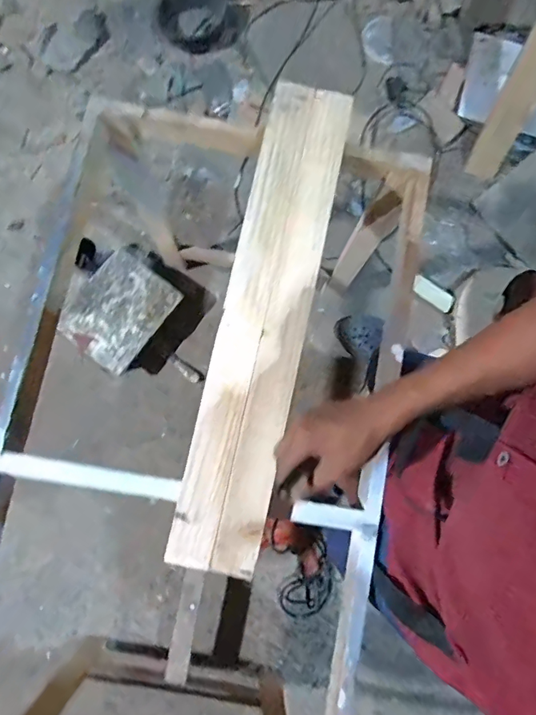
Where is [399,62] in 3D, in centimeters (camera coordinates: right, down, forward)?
(47.8, -107.5, 164.8)

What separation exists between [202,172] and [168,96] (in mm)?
399

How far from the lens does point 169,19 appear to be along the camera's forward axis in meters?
1.658

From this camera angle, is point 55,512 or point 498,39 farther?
point 498,39

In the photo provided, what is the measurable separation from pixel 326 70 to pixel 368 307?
0.928 m

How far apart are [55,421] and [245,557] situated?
96.6 centimetres

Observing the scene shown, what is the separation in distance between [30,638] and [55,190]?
4.687 feet

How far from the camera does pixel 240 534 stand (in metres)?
0.607

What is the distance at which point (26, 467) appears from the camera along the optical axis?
635 mm

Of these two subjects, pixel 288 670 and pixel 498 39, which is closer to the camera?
pixel 288 670

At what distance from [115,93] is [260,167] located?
1328 mm

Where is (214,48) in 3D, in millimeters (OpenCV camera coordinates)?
(-200, -1155, 1692)

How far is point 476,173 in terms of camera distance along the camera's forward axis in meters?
1.648

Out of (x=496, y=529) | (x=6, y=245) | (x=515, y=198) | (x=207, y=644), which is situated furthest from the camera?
(x=515, y=198)

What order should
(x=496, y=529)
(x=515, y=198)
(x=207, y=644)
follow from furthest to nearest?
(x=515, y=198) > (x=207, y=644) > (x=496, y=529)

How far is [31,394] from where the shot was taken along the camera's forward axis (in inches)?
27.37

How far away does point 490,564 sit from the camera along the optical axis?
314 millimetres

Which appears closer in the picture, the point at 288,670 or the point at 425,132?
the point at 288,670

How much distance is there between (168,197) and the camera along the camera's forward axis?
5.008 ft

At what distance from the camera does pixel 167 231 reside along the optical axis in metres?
1.413

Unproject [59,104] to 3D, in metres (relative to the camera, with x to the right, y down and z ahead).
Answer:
(-0.782, -0.948, 1.699)

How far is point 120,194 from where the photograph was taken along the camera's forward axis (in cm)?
145.7

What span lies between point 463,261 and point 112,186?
1194 millimetres
